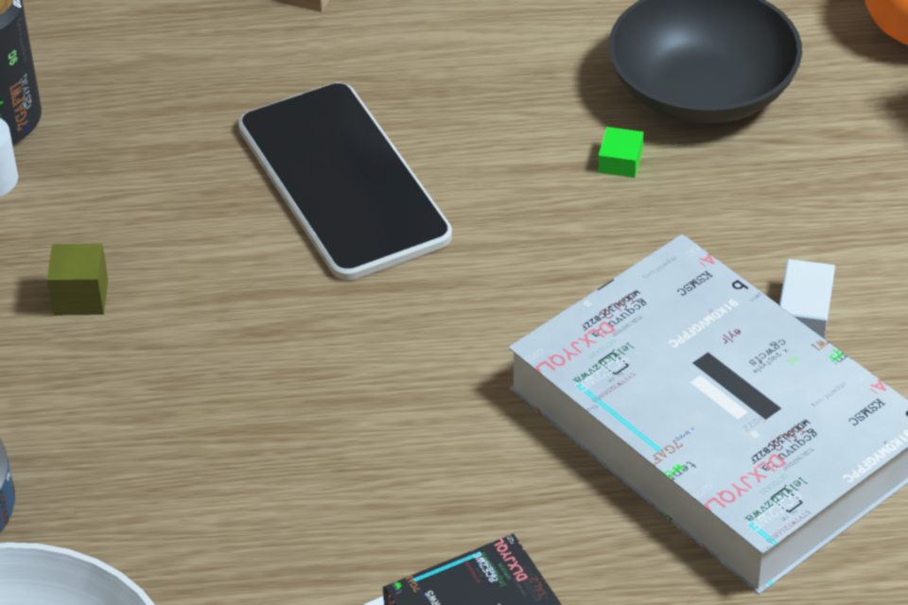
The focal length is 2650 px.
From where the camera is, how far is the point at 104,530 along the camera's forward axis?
1350 millimetres

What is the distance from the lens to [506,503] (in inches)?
53.41

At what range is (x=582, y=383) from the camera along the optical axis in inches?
53.92

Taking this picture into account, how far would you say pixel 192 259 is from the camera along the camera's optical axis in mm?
1486

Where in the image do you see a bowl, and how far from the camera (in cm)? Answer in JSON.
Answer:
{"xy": [705, 57], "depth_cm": 159.2}

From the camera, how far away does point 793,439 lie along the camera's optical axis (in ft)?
4.39

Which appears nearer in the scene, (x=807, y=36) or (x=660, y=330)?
(x=660, y=330)

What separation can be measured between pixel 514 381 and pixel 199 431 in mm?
168

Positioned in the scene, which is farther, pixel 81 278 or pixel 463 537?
pixel 81 278

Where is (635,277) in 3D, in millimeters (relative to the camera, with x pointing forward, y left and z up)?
(1423, -97, 13)

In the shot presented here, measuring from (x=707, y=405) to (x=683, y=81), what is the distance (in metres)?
0.29

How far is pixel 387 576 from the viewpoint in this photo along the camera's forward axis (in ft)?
4.35

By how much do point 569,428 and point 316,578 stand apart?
15.9cm

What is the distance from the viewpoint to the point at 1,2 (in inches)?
58.44

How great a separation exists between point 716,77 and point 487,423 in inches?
11.97

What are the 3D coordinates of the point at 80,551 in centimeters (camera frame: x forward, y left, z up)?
(134.1, 18.9, -12.6)

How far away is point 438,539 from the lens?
4.400ft

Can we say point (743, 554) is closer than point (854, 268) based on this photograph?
Yes
